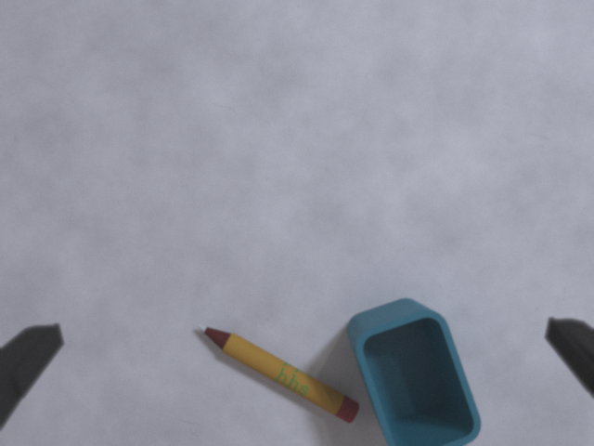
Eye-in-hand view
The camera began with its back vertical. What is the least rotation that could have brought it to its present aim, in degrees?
88 deg.
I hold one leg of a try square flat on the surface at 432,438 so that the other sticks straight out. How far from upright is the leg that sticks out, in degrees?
90 deg.
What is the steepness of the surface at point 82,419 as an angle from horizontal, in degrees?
0 deg.
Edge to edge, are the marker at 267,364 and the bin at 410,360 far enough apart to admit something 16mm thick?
Nope.
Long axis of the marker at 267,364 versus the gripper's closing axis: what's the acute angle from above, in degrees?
30 deg.
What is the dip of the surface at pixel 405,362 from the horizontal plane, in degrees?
0 deg.
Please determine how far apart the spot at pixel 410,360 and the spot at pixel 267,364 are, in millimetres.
116mm.
